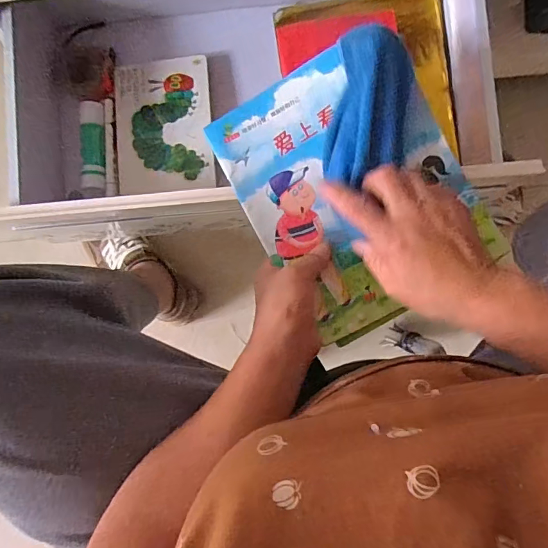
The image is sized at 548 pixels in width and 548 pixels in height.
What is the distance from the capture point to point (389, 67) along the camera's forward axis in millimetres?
382

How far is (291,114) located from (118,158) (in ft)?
0.875

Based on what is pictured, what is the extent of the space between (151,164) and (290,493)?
1.572ft

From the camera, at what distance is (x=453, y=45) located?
1.805 feet

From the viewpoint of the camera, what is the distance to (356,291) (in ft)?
1.416

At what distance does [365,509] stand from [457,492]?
0.039 meters

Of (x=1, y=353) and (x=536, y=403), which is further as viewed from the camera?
(x=1, y=353)

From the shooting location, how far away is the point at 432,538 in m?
0.173

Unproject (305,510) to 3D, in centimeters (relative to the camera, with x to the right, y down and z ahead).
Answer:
(1.4, 10.5, 19.8)

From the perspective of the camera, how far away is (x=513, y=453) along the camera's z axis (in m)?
0.198

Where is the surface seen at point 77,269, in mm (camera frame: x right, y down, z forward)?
(-210, -4, 477)

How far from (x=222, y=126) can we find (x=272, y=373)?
0.833 feet

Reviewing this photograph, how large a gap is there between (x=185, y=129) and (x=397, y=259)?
14.08 inches

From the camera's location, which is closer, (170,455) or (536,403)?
(536,403)

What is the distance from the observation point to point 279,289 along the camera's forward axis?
1.283ft

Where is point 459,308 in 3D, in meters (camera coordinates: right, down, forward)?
(0.143, 0.027, 0.343)

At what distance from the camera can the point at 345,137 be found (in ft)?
1.325

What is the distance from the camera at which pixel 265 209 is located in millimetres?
446

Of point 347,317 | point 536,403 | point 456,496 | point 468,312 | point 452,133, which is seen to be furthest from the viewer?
point 452,133

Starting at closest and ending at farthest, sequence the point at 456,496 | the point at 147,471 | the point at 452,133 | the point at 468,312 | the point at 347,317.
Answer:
the point at 456,496
the point at 147,471
the point at 468,312
the point at 347,317
the point at 452,133

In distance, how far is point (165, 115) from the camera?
0.583 m

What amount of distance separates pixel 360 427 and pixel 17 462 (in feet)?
0.767

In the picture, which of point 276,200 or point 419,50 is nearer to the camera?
point 276,200
